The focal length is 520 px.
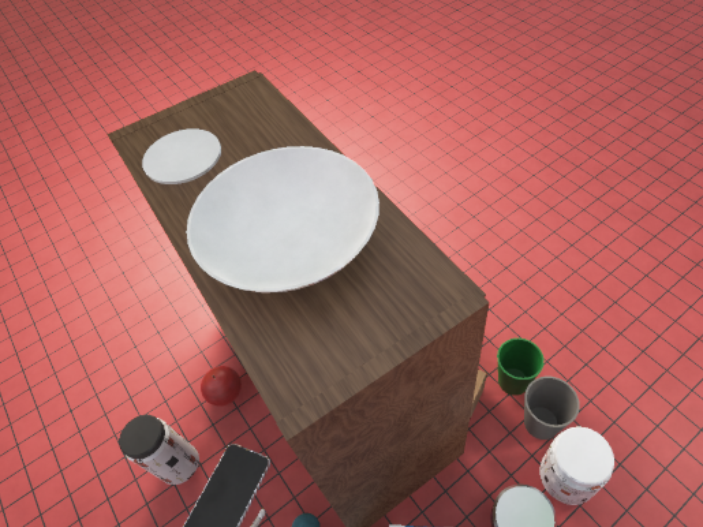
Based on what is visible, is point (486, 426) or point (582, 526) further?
point (486, 426)

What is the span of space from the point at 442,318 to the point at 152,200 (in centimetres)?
33.4

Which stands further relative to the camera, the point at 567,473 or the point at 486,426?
the point at 486,426

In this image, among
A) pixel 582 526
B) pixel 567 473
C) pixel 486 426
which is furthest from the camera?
pixel 486 426

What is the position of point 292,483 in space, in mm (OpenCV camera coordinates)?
(-87, 329, 785)

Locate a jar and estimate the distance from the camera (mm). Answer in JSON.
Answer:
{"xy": [159, 449], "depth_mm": 714}

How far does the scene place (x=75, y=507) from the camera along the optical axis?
80.8 centimetres

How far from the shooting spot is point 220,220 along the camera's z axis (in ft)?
1.672

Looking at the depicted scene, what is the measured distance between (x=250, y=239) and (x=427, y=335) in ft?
0.647

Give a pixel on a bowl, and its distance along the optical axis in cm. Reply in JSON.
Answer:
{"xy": [283, 219], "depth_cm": 51.9}

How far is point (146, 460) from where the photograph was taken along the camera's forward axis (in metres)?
0.710

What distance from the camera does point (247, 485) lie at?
785 millimetres

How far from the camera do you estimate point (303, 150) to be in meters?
0.528

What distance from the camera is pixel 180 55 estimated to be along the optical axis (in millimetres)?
1544

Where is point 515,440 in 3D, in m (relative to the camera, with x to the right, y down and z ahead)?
(0.250, 0.269, 0.778)

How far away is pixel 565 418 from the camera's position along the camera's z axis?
29.36 inches

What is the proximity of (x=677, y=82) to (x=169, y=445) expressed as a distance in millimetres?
1349

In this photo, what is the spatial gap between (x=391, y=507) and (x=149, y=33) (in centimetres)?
154.2

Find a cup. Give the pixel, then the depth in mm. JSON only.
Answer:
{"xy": [549, 407], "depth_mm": 789}

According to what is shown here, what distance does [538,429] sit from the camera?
0.732 metres
